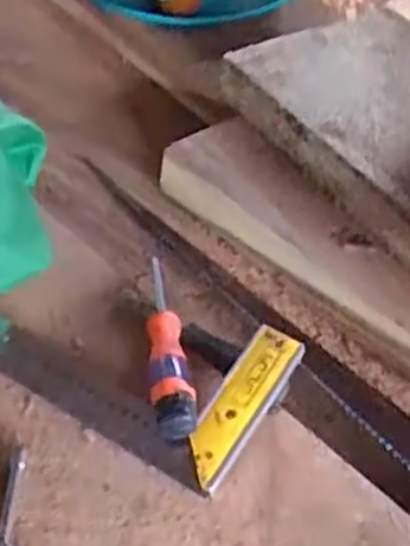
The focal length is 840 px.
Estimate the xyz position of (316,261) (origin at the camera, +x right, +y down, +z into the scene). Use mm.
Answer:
(94, -9, 715)

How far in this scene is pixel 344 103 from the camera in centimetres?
79.2

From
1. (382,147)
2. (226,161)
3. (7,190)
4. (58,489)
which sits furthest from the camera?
(226,161)

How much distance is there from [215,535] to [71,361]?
0.171m

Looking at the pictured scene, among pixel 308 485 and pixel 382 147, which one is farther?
pixel 382 147

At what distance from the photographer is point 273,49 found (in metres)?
0.852

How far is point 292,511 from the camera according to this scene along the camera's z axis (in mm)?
562

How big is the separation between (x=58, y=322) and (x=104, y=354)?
1.97 inches

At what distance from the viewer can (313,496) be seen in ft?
1.868

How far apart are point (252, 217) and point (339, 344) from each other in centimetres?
13.4

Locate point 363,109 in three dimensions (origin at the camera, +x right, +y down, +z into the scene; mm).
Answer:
(145, -149, 793)

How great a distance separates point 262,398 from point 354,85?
0.354 metres

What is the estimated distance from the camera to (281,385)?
23.42 inches

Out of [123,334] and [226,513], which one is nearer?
[226,513]

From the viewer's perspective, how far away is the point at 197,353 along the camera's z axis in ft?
2.027

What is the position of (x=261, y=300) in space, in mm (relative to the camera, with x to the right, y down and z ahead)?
(51, 25, 764)

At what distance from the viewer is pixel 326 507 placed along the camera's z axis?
0.564 meters

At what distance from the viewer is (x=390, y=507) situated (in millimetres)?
573

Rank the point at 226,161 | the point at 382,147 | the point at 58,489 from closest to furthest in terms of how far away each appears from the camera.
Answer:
the point at 58,489 < the point at 382,147 < the point at 226,161

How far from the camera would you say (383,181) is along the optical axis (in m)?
0.734

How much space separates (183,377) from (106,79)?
49.1 centimetres

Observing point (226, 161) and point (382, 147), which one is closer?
point (382, 147)

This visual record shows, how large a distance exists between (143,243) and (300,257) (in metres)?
0.169
